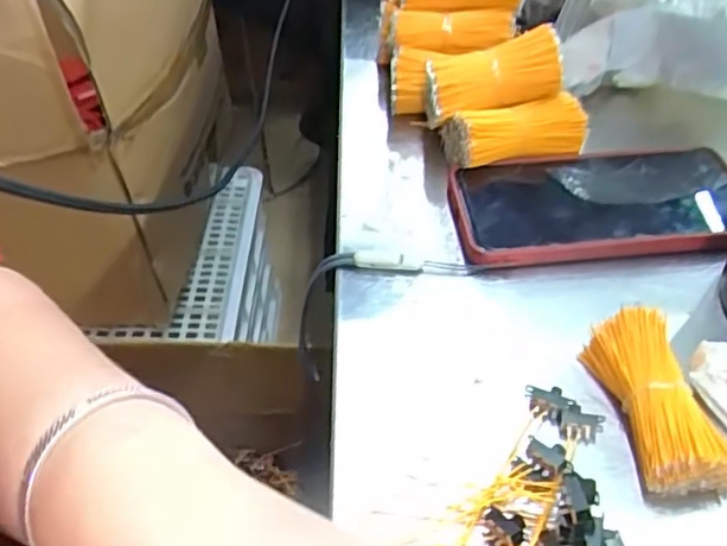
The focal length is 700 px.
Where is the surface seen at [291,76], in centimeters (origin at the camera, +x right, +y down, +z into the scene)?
(-15.6, -42.2, 149.9)

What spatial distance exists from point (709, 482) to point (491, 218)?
16.9cm

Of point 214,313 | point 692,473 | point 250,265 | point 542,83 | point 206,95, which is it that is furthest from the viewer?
point 250,265

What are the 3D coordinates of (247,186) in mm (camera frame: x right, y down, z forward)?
(-182, -135, 1094)

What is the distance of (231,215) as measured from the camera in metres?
1.056

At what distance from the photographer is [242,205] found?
1.069m

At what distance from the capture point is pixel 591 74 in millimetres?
478

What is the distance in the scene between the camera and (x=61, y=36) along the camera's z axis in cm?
59.6

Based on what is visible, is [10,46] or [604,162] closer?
[604,162]

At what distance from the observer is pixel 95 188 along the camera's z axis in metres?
0.725

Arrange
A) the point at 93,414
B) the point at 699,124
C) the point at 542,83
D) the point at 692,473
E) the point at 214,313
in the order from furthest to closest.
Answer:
the point at 214,313 → the point at 699,124 → the point at 542,83 → the point at 692,473 → the point at 93,414

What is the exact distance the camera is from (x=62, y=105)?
637 millimetres

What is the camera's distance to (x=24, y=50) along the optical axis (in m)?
0.591

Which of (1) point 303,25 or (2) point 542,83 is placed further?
(1) point 303,25

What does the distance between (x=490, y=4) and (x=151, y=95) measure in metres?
0.404

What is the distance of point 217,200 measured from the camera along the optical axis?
1051mm

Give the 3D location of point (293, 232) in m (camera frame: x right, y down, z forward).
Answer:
(-0.155, -0.090, 1.541)

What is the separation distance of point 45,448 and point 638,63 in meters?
0.433

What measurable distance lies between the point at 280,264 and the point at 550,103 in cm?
118.6

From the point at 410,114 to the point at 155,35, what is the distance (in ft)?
1.191

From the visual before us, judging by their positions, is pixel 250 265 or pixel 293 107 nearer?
pixel 250 265

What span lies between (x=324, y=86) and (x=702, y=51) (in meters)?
1.056

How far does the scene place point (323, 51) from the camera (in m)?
1.041
